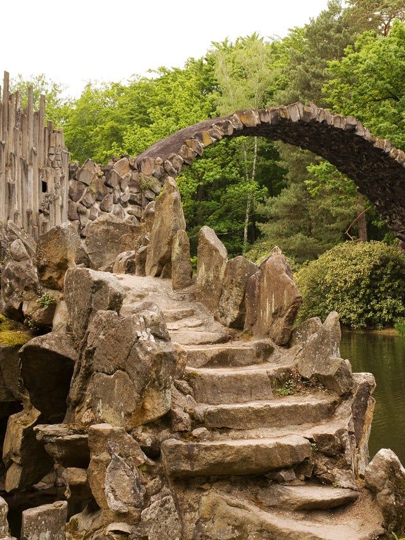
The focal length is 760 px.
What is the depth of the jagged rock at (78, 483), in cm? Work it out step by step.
Edge pixels: (76, 467), (76, 499)
Real span ≈ 23.9 cm
Span in the image = 499 - 467 = 32 px
Depth = focal length · real span / span in the image = 760 · 23.9 / 32 = 567.6 cm
